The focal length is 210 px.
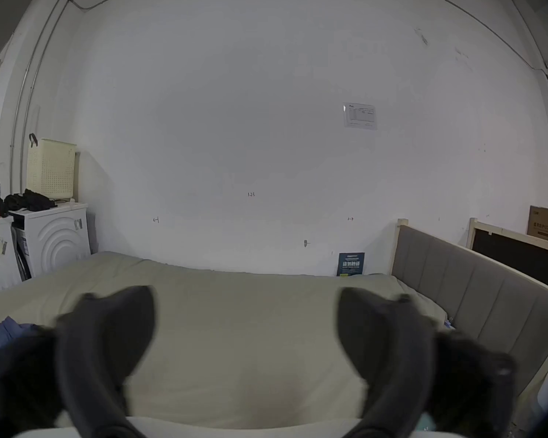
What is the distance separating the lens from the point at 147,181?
3.988 feet

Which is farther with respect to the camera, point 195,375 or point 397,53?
point 397,53

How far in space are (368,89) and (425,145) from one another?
552 millimetres

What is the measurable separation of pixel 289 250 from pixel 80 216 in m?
1.503

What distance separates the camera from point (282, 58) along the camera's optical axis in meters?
1.084

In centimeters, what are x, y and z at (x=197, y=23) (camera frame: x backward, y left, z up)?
(-101.1, 52.5, 145.1)

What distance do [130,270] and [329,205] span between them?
1.253 meters

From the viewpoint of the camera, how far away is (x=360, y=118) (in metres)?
1.153

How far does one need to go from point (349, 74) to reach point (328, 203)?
2.830 ft

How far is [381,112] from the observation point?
3.733ft

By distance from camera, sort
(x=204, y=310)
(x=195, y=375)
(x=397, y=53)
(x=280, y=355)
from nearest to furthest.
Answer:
(x=195, y=375) → (x=280, y=355) → (x=204, y=310) → (x=397, y=53)

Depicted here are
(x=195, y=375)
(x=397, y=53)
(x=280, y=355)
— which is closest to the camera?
(x=195, y=375)

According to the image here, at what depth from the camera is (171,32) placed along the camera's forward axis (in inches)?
40.01

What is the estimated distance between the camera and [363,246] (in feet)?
4.208

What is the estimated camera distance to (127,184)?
1.219 metres

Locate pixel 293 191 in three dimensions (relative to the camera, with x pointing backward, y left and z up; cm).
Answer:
(-122.8, -11.9, 16.3)

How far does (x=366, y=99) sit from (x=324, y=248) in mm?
991

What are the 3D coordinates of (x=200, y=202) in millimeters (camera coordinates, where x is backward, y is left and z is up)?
(-1236, 457, 101)

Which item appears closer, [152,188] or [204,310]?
[204,310]

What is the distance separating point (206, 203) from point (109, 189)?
0.818 meters

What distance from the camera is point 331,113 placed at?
1149mm

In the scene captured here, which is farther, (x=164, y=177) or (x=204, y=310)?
(x=164, y=177)

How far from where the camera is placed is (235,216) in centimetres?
125.0
